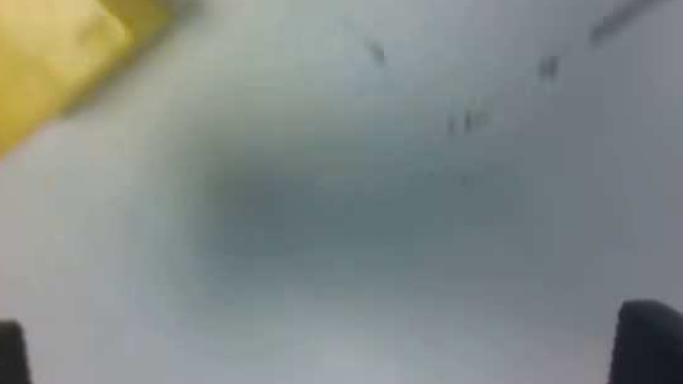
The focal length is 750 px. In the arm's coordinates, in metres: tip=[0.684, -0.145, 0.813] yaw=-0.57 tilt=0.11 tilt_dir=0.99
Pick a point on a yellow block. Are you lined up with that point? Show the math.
Yellow block: pixel (14, 5)
Going straight down, the gripper lands at: (300, 230)
Gap right in the picture ~ -0.052 m
Gap up in the picture ~ 0.052 m
Picture right, in the arm's axes = (cos(yaw), sin(yaw)) = (cos(-0.57), sin(-0.57)) = (0.842, -0.540)
Picture up, in the arm's axes = (-sin(yaw), cos(yaw)) = (0.540, 0.842)
Move = gap right * picture right + gap up * picture up = -0.052 * (0.842, -0.540) + 0.052 * (0.540, 0.842) = (-0.016, 0.072) m
New position = tip + move = (0.684, -0.145) + (-0.016, 0.072) = (0.668, -0.073) m
Distance to move = sqrt((-0.016)**2 + 0.072**2) = 0.074 m
Lined up (within 0.02 m)? 0.074 >= 0.02, so no
